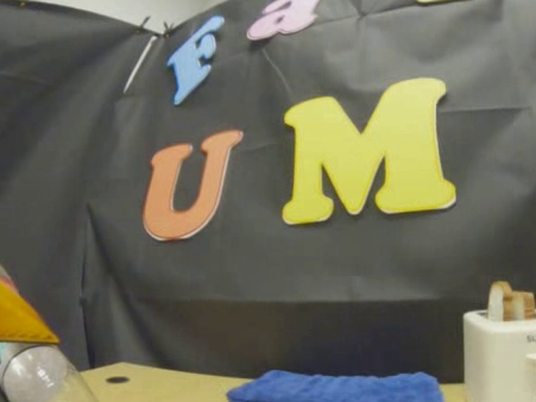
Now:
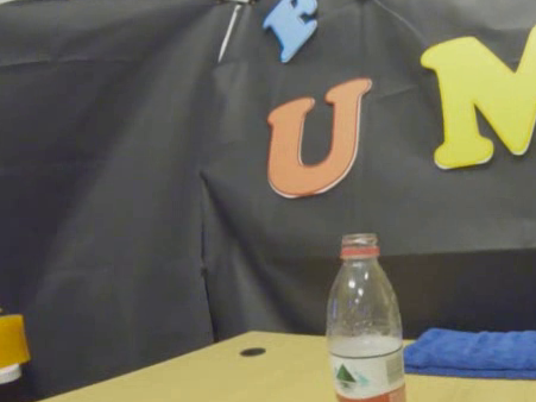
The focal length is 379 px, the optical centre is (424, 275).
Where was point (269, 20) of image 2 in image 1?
[173, 59]
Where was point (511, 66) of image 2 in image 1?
[359, 127]
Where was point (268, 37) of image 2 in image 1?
[168, 75]
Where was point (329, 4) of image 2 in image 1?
[226, 49]
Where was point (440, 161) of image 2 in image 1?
[287, 216]
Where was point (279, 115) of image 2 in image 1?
[161, 159]
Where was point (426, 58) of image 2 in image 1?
[289, 116]
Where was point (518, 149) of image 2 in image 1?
[354, 209]
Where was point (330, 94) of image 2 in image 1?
[206, 143]
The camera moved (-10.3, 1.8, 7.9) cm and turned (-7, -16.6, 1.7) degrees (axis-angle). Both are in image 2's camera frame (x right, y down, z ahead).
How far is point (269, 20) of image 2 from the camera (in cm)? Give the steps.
Same point in image 1: (173, 59)
Lens distortion: too large to triangulate
Estimated depth ~ 97.2 cm
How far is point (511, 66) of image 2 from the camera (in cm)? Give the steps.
Same point in image 1: (359, 127)
Lens distortion: too large to triangulate
Estimated depth ~ 61.0 cm
